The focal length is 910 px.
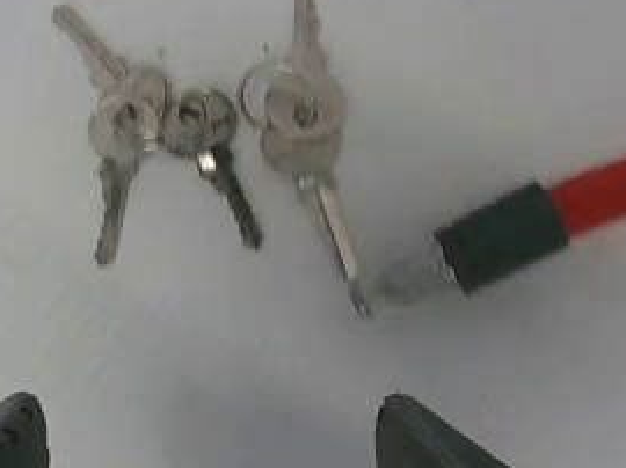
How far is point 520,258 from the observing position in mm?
207

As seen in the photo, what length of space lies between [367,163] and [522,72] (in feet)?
0.140

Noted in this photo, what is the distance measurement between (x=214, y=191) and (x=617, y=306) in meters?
0.099

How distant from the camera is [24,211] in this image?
0.230m

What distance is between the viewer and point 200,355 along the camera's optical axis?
8.61 inches

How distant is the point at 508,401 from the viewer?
0.691ft

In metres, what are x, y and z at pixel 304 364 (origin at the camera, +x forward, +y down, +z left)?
(0.216, 0.032, 0.002)

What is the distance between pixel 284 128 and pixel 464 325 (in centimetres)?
6.5

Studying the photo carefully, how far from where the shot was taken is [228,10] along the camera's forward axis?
0.774 ft

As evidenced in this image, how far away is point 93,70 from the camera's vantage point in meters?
0.235

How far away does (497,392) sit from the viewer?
0.693 ft

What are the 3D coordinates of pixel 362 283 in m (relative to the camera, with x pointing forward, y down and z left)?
(0.219, 0.012, -0.011)

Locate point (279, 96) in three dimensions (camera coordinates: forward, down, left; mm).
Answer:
(229, -34, 9)

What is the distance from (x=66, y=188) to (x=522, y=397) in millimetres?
124

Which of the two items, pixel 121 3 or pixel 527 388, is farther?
pixel 121 3

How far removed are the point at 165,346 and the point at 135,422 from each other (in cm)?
2.0

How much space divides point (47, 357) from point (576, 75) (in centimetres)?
14.6

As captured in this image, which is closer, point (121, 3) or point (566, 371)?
point (566, 371)

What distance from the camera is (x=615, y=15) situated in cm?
22.7

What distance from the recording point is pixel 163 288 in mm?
223
